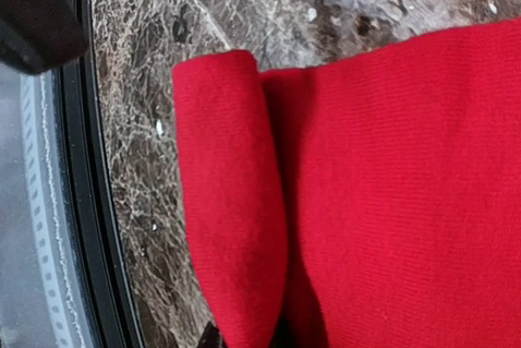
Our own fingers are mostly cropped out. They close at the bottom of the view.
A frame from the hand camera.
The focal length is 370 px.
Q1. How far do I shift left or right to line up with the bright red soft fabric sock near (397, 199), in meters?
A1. 0.025 meters to the right, more or less.

